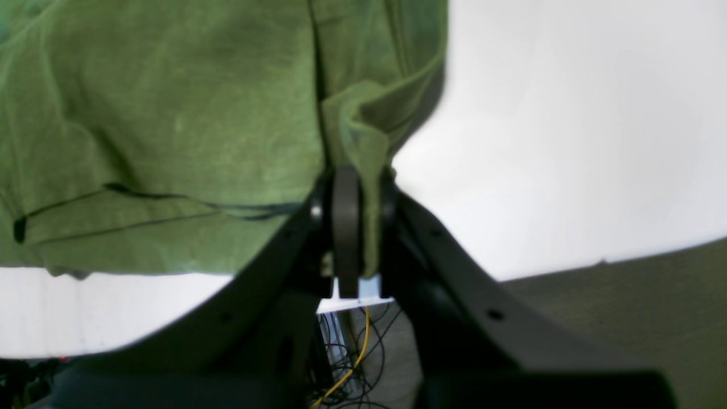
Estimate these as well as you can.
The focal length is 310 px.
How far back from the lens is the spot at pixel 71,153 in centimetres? roughly 16.3cm
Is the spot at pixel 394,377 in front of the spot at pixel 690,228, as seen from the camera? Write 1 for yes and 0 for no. 0
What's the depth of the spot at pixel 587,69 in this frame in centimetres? roughly 13.3cm
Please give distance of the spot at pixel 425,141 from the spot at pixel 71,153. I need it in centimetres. roughly 18.5cm
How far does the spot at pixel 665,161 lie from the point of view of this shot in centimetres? roughly 12.8cm
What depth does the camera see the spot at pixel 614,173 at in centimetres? roughly 13.2cm
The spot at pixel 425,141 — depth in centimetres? roughly 14.6cm
